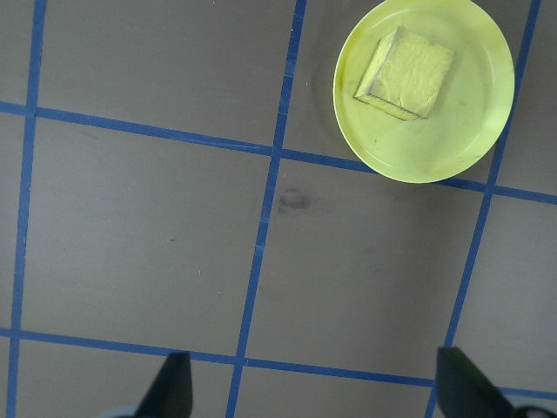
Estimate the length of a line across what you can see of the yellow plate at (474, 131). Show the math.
Actual span ≈ 18.4 cm
Edge pixels: (332, 91), (513, 91)
Span in the image = 513 - 332 = 181 px
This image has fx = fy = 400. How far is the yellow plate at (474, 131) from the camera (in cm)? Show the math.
Distance from the camera = focal length × actual span / span in the image = 400 × 18.4 / 181 = 40.7 cm
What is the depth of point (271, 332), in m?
0.452
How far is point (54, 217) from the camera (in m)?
0.411
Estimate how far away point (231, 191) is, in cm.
42.0
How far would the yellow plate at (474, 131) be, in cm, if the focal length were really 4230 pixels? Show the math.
Distance from the camera = focal length × actual span / span in the image = 4230 × 18.4 / 181 = 430.0 cm
